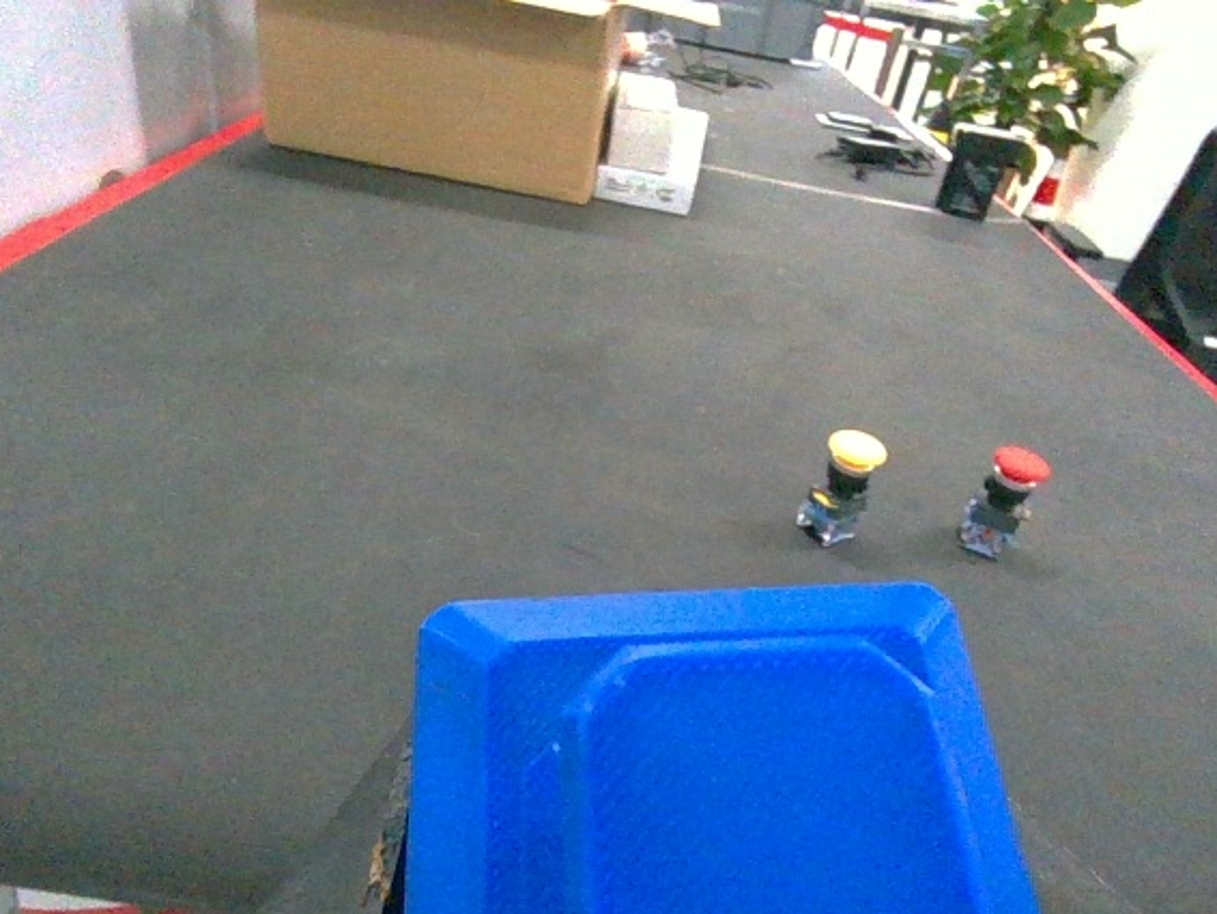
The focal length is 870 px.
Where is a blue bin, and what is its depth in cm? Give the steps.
Position in the image: (712, 811)
Endpoints: (413, 808), (1009, 808)
Size in pixels = 1009 − 413 = 596 px
True size ≈ 4.7 cm
Distance = focal length × true size / size in pixels = 870 × 4.7 / 596 = 6.9 cm
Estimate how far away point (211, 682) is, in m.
0.454
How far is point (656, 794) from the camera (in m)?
0.065
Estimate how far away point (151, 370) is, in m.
0.695
